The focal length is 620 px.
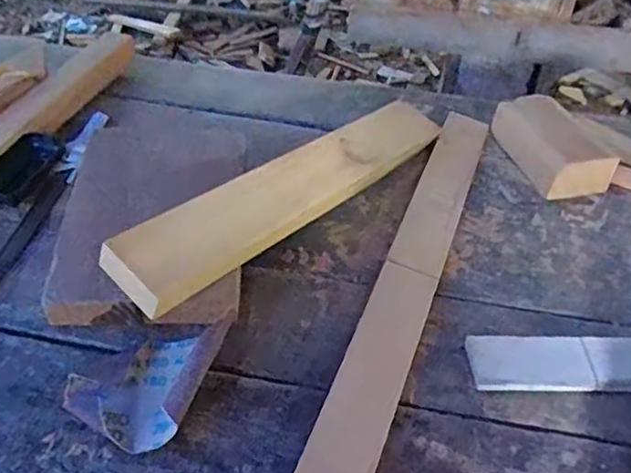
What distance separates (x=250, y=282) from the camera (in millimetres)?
581

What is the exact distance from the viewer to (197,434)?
457 mm

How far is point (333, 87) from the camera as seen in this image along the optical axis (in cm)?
90.0

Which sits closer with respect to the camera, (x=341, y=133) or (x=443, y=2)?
(x=341, y=133)

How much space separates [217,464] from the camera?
44.1 centimetres

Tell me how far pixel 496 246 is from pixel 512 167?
0.513 ft

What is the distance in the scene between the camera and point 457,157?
28.37 inches

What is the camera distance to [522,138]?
29.10 inches

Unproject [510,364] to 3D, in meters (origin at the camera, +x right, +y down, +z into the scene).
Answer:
(0.161, 0.106, 0.518)

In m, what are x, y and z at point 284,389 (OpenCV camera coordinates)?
(-0.025, 0.124, 0.496)

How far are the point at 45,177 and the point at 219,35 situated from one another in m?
2.20

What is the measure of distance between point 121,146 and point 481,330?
0.39 meters

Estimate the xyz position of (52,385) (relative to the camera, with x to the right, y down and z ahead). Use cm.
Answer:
(-21.1, 11.9, 48.3)

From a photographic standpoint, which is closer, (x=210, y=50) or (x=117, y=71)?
(x=117, y=71)

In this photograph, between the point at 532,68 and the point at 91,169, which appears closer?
the point at 91,169

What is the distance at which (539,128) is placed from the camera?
2.358 ft

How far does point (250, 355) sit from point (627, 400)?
302mm

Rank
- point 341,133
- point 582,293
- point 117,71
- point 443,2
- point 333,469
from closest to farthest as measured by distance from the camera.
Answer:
1. point 333,469
2. point 582,293
3. point 341,133
4. point 117,71
5. point 443,2

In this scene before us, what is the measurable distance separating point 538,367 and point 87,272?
38.8cm

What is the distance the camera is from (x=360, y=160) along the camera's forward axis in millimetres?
645

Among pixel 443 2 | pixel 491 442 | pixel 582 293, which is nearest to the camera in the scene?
pixel 491 442

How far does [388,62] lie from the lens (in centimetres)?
248.5

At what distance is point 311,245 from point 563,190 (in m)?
0.29
